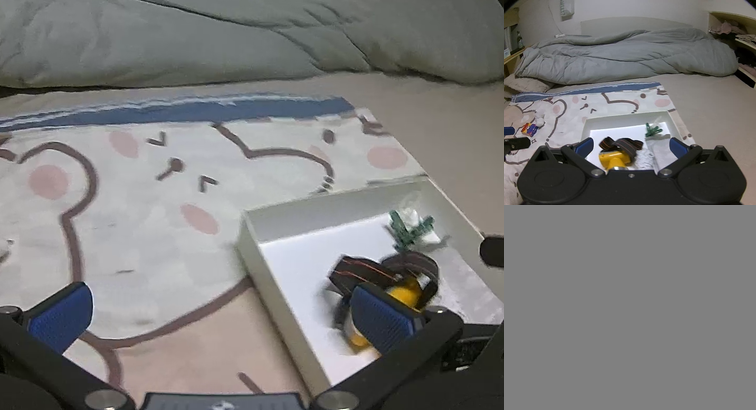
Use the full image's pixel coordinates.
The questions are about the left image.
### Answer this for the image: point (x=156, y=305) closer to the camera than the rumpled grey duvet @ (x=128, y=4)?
Yes

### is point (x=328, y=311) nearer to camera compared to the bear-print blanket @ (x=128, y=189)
Yes

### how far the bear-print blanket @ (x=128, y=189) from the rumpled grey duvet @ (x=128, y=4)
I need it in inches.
Approximately 15.0 inches

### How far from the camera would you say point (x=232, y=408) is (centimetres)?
Approximately 6.1 centimetres

